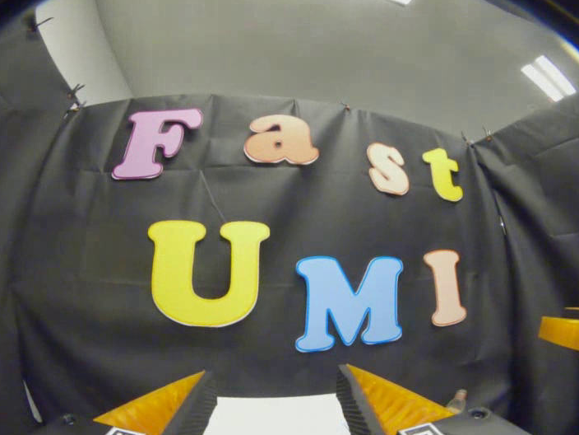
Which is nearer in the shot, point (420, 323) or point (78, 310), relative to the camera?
point (78, 310)

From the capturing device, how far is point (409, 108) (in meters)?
2.11

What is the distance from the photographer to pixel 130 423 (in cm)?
5.2

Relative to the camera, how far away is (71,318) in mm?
506

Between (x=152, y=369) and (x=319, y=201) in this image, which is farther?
(x=319, y=201)

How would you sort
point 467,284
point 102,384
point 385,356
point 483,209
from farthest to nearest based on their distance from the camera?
point 483,209 > point 467,284 > point 385,356 > point 102,384

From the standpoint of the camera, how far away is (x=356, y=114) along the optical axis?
1.06 metres

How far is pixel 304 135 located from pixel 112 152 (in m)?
0.70

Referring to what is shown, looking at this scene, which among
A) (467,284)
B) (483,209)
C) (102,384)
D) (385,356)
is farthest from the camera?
(483,209)

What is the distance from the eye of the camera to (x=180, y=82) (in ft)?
6.40

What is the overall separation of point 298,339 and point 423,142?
1.09 m

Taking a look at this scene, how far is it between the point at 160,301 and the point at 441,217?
1051mm

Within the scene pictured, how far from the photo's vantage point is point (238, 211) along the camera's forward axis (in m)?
0.78

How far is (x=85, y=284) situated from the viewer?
22.19 inches

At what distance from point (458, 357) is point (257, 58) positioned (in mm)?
2504

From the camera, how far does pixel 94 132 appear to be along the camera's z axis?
77.6cm

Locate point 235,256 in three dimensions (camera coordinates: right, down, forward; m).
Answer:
(-0.150, 0.122, 0.713)

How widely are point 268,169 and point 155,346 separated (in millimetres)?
700

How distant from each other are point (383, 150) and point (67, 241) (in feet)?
3.91

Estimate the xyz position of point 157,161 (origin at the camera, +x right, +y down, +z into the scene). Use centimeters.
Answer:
(-43.8, -23.1, 79.7)

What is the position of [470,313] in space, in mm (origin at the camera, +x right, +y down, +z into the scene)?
(729, 389, 790)

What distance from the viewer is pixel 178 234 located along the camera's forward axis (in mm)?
703

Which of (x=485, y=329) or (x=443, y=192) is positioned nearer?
(x=485, y=329)
